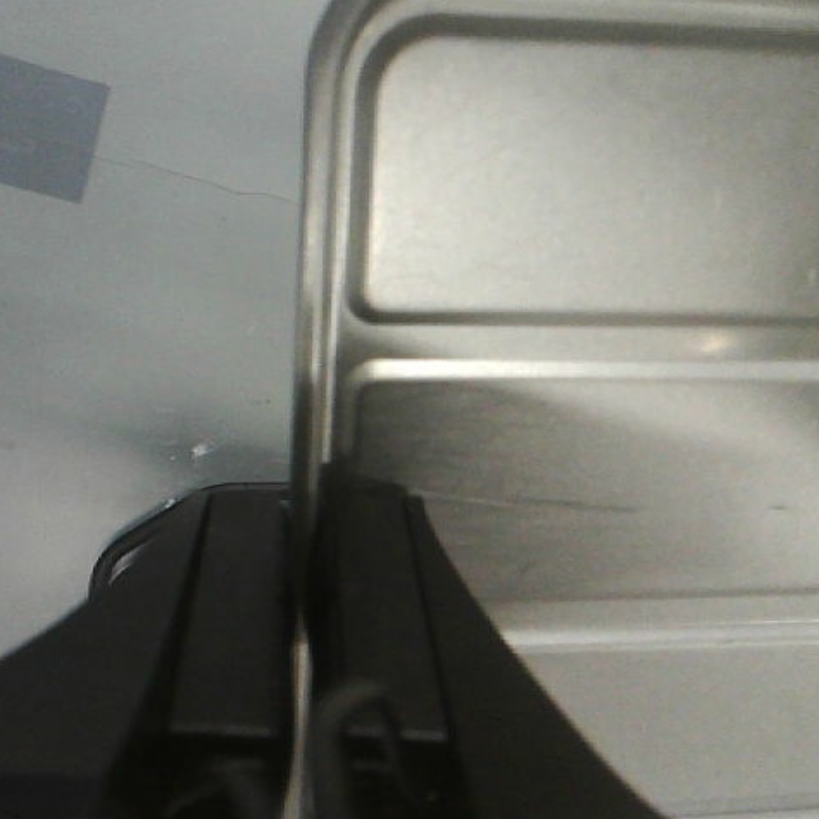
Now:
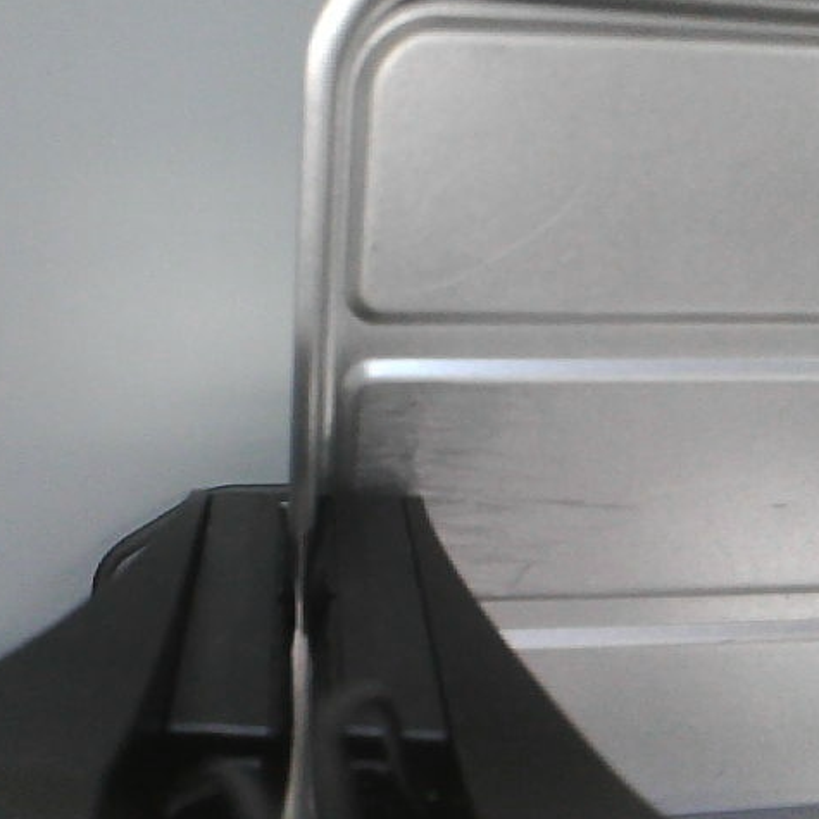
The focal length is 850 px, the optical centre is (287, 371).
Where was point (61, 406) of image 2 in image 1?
[60, 404]
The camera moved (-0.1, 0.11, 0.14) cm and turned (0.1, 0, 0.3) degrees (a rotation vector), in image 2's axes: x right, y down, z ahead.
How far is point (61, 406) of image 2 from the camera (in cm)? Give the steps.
Same point in image 1: (60, 404)
Lens distortion: small
Without the rotation = (60, 404) rotated by (-0.1, 0, -0.3) degrees = (60, 407)
Disparity in x = 60 − 61 = -1 px, too small to triangulate
Depth ≈ 93.0 cm
